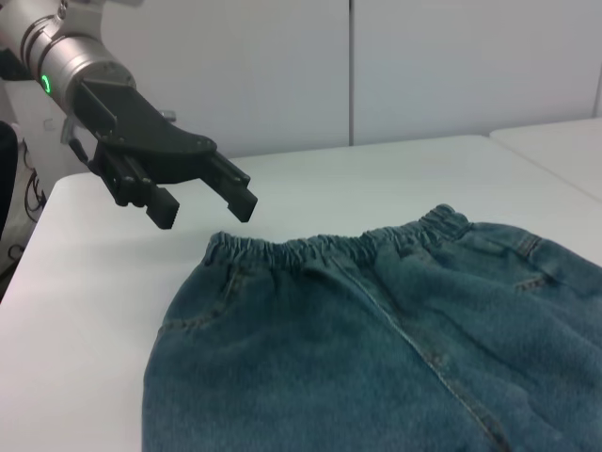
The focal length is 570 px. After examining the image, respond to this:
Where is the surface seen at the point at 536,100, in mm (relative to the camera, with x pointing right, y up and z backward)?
(348, 193, -872)

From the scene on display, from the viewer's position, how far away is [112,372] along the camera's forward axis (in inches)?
15.62

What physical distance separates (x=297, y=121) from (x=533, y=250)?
42.3cm

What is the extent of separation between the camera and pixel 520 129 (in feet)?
2.847

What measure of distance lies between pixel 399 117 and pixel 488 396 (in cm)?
57.4

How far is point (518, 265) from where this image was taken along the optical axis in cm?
47.6

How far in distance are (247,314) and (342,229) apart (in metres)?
0.182

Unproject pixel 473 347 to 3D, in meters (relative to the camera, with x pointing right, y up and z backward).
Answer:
(0.113, -0.081, -0.387)

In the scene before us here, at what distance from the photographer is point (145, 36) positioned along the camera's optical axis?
72.2cm

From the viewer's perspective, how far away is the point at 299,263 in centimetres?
48.3

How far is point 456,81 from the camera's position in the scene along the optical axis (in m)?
0.831

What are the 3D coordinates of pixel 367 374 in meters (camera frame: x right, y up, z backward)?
(0.039, -0.095, -0.368)

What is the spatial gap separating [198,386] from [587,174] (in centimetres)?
54.7

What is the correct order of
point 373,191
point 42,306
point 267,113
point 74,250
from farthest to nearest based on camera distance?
point 267,113
point 373,191
point 74,250
point 42,306

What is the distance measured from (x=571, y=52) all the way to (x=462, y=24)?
184mm

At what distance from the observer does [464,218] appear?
53.0 cm

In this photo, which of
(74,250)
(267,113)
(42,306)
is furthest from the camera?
(267,113)

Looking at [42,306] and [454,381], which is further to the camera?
[42,306]

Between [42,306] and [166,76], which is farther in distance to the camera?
[166,76]

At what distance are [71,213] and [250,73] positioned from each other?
29.5 cm

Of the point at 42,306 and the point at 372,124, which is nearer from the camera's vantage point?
the point at 42,306

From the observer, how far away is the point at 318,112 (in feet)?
2.656

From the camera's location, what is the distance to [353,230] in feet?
1.909
